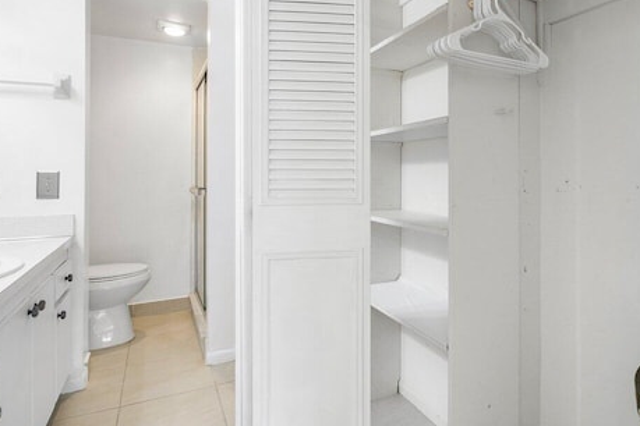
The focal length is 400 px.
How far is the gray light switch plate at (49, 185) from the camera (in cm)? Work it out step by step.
Endpoints: (47, 171), (47, 200)
Actual size ≈ 15.9 cm
Apparent size = 200 − 171 = 29 px
Distance from the camera = focal length × actual size ÷ apparent size = 400 × 15.9 ÷ 29 = 219.3 cm
